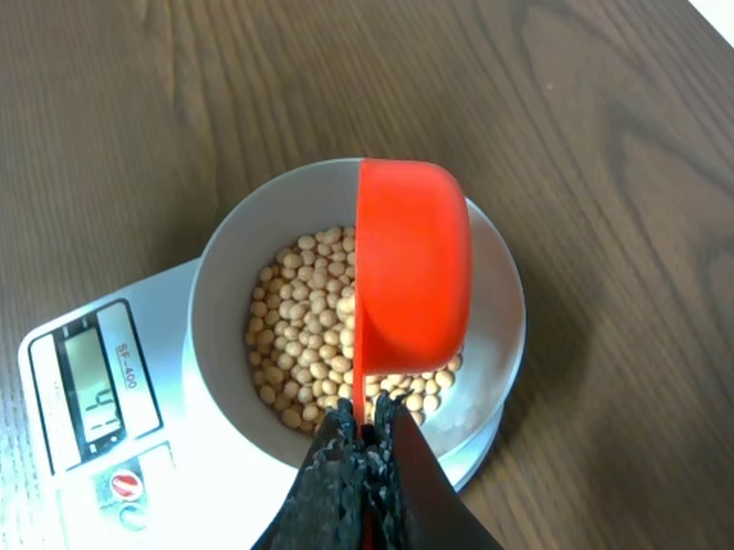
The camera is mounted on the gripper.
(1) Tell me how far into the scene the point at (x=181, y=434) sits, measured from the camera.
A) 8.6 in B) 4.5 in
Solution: A
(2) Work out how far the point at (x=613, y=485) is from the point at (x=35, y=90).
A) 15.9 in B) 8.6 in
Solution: A
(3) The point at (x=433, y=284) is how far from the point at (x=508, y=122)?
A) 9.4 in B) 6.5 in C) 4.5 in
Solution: A
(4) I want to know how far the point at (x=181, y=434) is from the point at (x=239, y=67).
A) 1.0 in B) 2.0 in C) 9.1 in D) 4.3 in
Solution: C
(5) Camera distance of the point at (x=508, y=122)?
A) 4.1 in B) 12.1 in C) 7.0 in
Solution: B
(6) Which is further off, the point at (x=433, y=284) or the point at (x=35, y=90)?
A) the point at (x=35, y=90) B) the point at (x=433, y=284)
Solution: A
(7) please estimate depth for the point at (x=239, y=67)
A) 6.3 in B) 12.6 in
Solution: B
